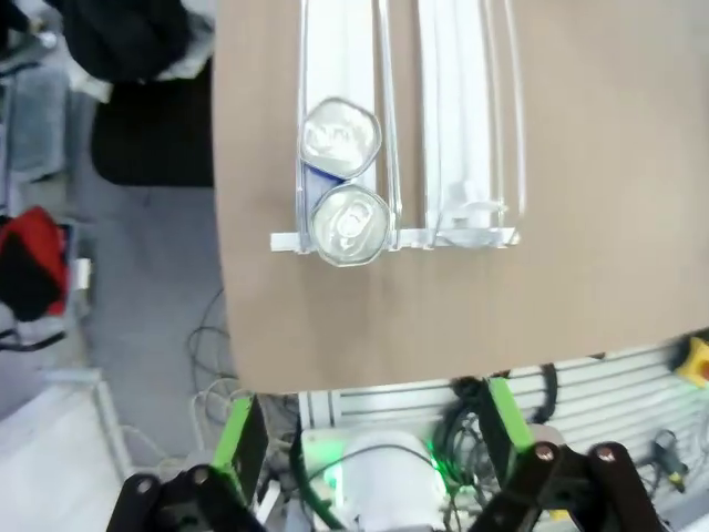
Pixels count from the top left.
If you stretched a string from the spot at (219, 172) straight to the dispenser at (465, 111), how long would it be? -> roughly 10.0 inches
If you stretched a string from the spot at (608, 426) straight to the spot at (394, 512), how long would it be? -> roughly 18.0 inches
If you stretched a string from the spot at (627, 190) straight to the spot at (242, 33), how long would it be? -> roughly 18.5 inches
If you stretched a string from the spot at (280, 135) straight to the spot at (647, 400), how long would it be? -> roughly 30.1 inches
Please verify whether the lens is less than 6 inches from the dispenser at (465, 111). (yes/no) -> No.
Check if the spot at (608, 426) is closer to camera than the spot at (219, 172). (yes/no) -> No.
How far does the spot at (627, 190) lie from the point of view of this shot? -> The depth is 15.6 inches.
